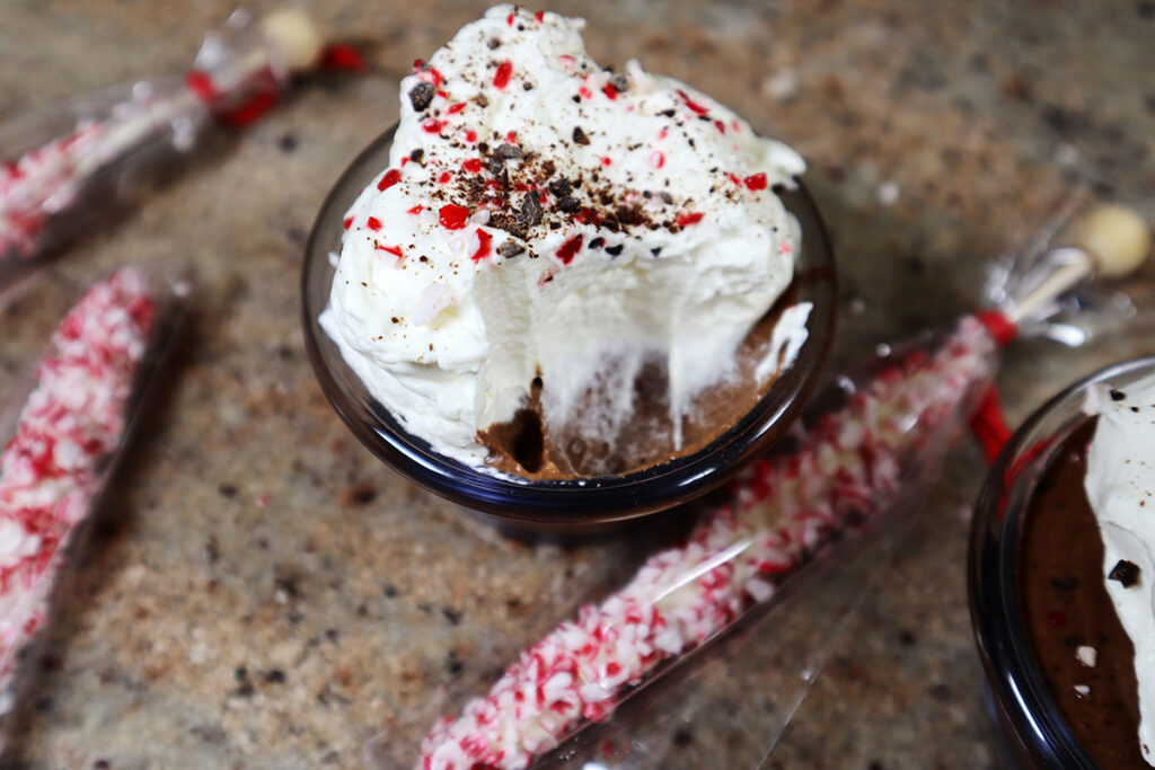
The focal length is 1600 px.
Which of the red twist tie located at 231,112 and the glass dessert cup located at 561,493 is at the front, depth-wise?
That's the glass dessert cup.

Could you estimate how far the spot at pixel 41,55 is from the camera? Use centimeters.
Around 34.0cm.

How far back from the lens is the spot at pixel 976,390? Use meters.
0.301m or so.

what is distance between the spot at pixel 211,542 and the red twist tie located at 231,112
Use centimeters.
That's roughly 9.3cm.

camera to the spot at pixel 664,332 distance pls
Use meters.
Close to 0.275m.

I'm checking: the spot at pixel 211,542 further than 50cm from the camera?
No

